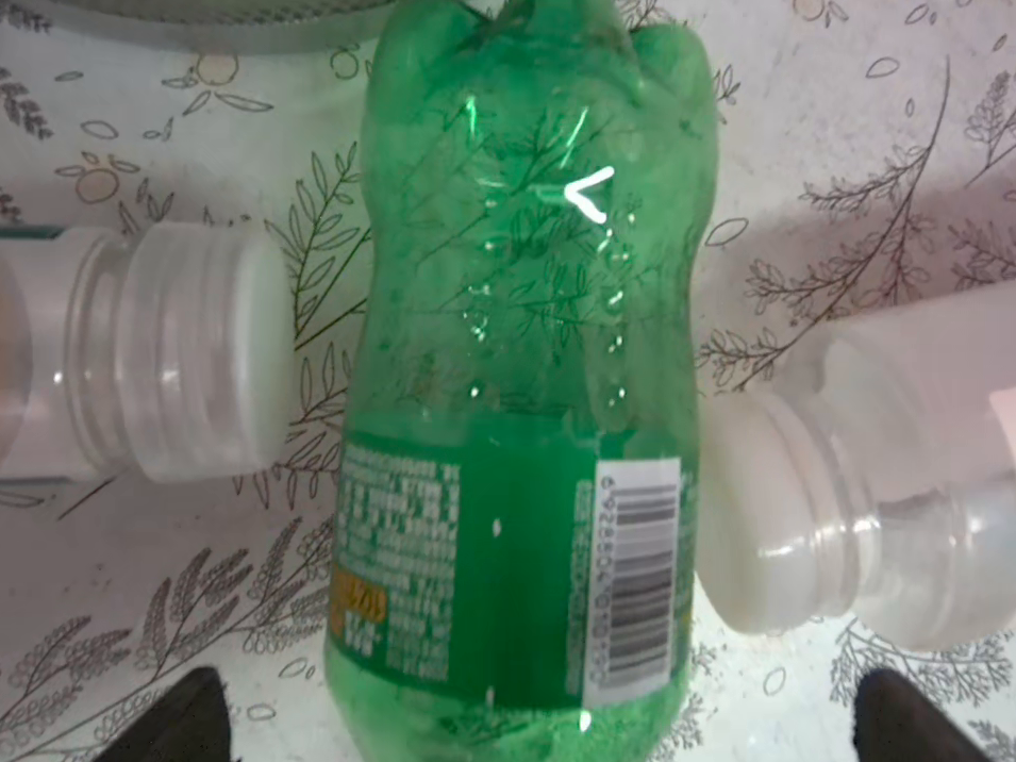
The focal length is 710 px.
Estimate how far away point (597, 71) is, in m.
0.109
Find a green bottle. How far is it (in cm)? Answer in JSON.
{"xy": [515, 314], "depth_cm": 10.3}
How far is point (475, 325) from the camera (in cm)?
10.4
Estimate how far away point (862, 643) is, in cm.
16.7
